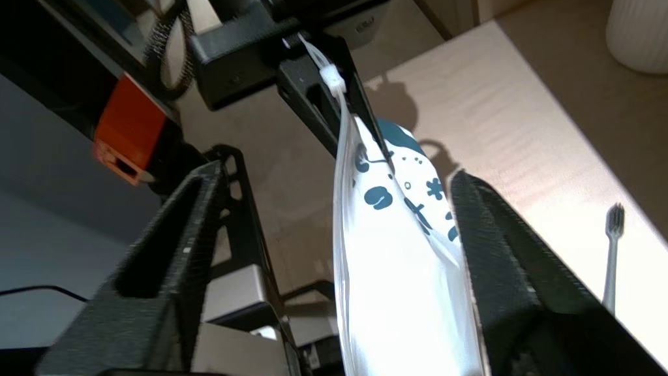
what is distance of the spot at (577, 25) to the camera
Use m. 0.445 m
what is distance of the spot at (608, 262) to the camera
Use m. 0.345 m
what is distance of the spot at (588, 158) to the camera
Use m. 0.385 m
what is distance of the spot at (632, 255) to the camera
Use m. 0.342 m
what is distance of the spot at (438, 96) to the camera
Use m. 0.467 m
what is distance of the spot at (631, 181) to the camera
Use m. 0.365 m
